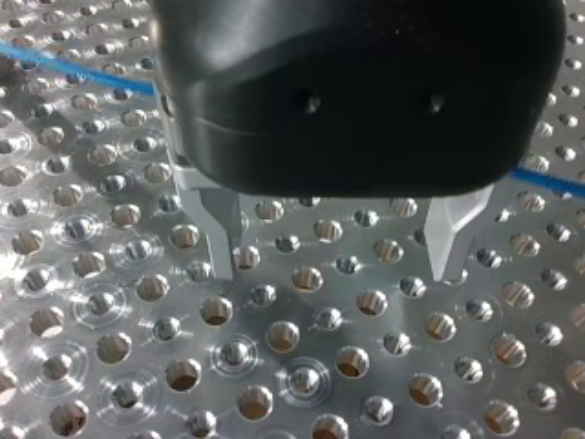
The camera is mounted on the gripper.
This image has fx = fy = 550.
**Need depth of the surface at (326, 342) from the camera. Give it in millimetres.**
I'd estimate 152mm.

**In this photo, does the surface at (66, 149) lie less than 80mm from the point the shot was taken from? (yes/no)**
No

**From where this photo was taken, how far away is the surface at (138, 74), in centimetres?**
The depth is 21.6cm.

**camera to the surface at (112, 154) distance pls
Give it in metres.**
Roughly 0.191m.

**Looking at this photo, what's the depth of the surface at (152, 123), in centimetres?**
The depth is 20.0cm.

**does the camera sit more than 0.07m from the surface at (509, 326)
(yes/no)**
Yes

